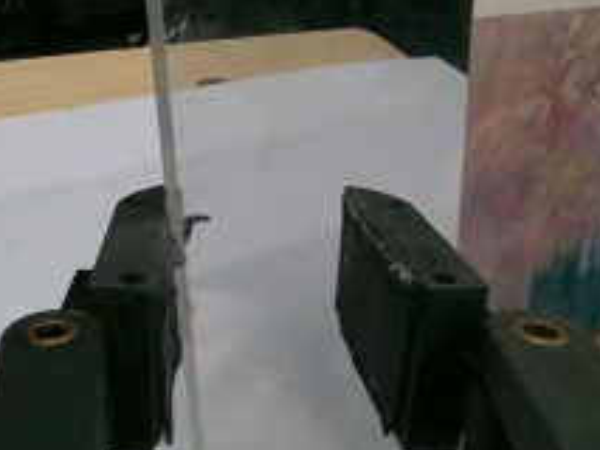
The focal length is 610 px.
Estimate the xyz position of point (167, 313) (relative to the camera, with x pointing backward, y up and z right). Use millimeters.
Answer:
(-86, -13, -19)

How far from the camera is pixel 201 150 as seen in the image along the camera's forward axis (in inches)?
3.61

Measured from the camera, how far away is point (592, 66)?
174 mm

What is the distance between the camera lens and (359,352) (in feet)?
0.34

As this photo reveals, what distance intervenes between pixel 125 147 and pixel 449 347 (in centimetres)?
35.1

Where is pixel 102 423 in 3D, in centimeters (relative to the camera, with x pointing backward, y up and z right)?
(-6.1, -2.1, -2.0)

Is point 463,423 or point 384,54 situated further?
point 384,54

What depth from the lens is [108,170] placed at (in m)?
0.38

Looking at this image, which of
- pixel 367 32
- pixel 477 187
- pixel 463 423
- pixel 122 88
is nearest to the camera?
pixel 463 423

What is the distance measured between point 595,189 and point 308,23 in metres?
0.12

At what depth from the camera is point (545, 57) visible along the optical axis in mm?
155

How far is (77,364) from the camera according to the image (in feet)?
0.21

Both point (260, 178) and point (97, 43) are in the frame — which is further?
point (97, 43)

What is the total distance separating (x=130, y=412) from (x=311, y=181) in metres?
0.05

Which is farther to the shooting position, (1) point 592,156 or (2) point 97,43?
(2) point 97,43

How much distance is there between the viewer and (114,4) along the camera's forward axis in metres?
1.04

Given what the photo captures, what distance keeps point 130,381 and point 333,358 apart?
0.05 meters

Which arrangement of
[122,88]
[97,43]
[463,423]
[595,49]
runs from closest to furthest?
1. [463,423]
2. [595,49]
3. [122,88]
4. [97,43]

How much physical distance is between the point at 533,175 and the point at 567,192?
0.057 ft

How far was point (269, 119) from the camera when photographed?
0.10 meters

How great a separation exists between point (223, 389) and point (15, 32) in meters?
1.29

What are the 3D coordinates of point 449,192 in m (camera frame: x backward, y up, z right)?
(-0.144, 0.007, 0.033)

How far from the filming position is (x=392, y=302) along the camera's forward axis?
0.09m
